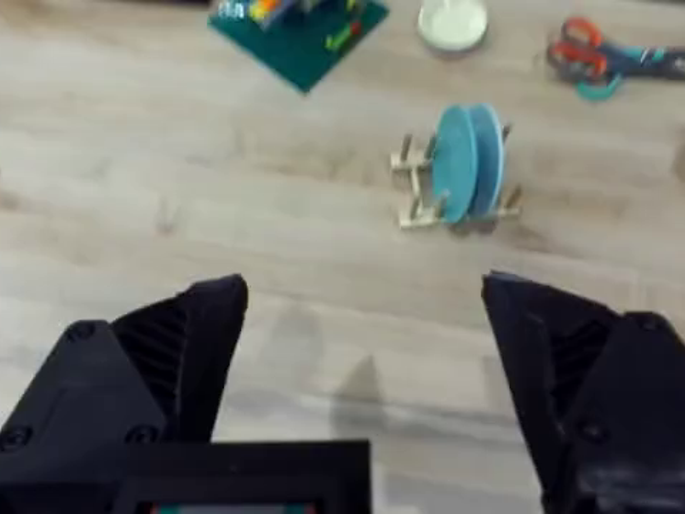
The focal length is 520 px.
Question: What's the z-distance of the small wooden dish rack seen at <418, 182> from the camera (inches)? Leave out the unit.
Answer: 21.9

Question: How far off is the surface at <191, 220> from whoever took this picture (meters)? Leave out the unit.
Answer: 0.560

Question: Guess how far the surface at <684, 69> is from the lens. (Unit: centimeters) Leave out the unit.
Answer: 59.5

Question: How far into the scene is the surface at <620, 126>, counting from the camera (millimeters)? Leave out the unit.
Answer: 580

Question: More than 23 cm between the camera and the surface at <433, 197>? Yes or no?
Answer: yes

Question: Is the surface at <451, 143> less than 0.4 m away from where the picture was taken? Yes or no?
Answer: no

